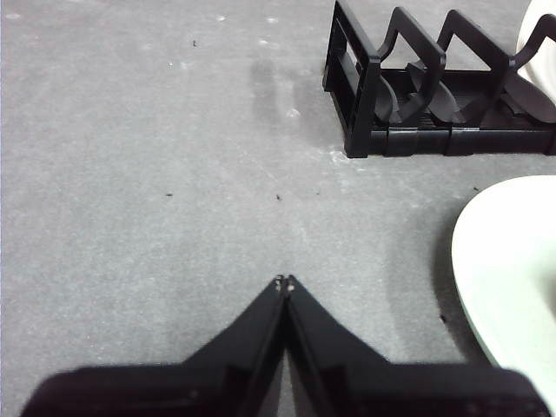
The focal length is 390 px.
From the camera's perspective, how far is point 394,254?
242 mm

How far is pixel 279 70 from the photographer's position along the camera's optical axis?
0.41 metres

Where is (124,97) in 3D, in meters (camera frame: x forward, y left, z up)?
(0.350, 0.141, 0.098)

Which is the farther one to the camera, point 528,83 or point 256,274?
point 528,83

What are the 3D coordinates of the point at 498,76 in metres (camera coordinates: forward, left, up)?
(0.289, -0.156, 0.097)

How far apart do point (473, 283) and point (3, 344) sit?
0.762ft

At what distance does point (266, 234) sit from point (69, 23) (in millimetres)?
393

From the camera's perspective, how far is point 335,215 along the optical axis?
0.865ft

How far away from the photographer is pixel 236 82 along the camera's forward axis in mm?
383

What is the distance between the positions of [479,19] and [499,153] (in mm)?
357

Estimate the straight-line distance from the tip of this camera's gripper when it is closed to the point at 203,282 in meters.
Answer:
0.10

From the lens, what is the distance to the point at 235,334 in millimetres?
90

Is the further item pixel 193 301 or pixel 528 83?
pixel 528 83

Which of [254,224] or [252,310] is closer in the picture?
[252,310]

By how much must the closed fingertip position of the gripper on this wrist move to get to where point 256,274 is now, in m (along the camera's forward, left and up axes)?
(0.093, 0.016, -0.011)

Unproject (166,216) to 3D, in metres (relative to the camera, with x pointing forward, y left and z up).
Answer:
(0.253, 0.076, -0.005)

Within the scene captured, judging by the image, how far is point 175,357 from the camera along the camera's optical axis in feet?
0.62

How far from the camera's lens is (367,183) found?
0.29 metres

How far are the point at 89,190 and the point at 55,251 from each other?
0.169 ft

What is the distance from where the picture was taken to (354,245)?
0.806 ft

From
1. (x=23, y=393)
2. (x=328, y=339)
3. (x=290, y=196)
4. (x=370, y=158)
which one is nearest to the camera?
(x=328, y=339)

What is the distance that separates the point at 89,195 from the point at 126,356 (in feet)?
0.40

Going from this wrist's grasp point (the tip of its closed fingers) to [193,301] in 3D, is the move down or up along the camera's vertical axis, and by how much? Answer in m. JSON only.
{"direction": "down", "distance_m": 0.022}

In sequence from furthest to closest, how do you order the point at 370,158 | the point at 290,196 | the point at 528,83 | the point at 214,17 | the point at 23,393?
the point at 214,17 → the point at 528,83 → the point at 370,158 → the point at 290,196 → the point at 23,393

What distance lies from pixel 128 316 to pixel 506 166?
29.4 cm

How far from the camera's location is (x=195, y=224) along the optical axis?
0.819 ft

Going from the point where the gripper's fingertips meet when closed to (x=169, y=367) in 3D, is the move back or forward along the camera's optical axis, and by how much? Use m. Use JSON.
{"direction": "back", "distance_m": 0.075}
